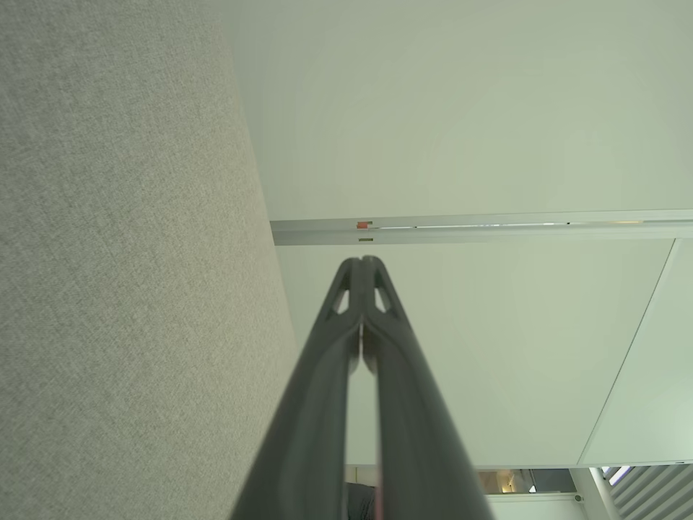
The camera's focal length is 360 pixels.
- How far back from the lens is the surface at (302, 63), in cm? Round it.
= 65
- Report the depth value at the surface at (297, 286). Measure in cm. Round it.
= 93
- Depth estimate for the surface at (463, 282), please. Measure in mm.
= 855
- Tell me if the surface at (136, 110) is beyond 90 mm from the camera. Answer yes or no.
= Yes.
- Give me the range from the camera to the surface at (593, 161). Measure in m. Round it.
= 0.69
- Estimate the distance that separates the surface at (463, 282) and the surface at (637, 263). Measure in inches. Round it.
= 16
